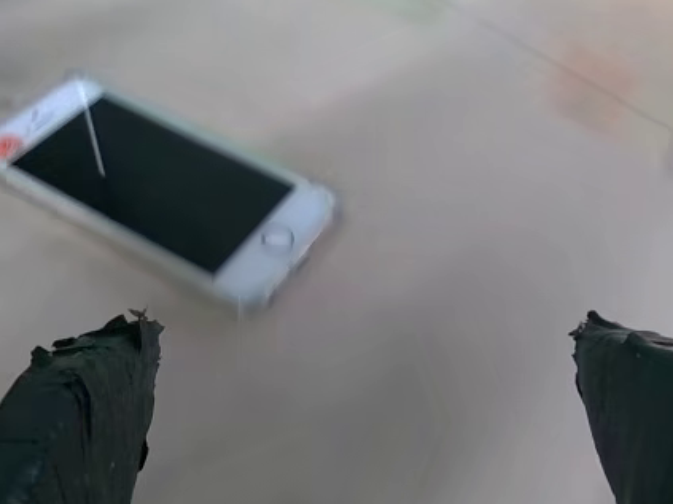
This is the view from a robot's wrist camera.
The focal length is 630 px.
[request] Judging from the image, how far is the surface at (x=379, y=3) from the surface at (x=443, y=67) (mm)?
[reply] About 57 mm, straight-line.
[request] distance from camera to the surface at (x=72, y=360) (mm)?
[reply] 77 mm, roughly.
[request] I need the actual distance from the surface at (x=72, y=360) to the surface at (x=622, y=387), not the on-screen one. [mm]
[reply] roughly 74 mm
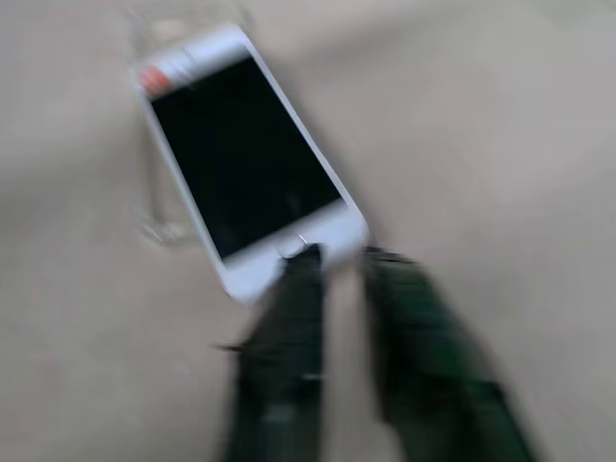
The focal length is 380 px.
[request] Judging from the image, how far is the surface at (x=282, y=141) from the surface at (x=407, y=342) (mm)?
[reply] About 116 mm, straight-line.
[request] distance from camera to the surface at (x=175, y=182) (mm)?
[reply] 165 mm, roughly.
[request] I need the actual distance from the surface at (x=266, y=47) to the surface at (x=175, y=182), not the on-screen one. [mm]
[reply] roughly 85 mm
